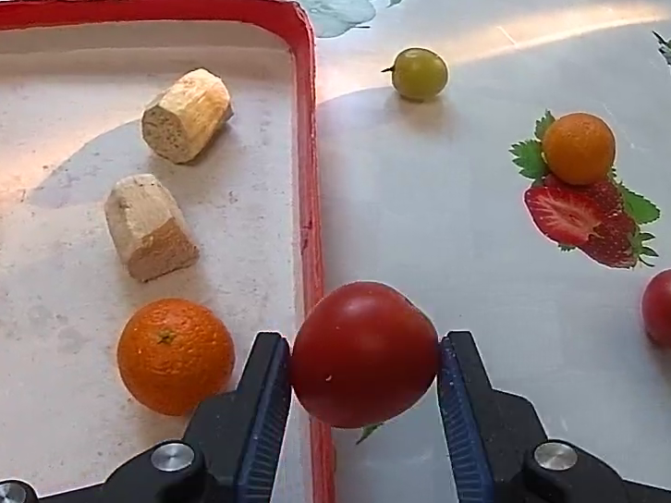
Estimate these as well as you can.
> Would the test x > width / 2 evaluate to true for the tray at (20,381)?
No
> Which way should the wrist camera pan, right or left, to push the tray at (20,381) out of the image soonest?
Right
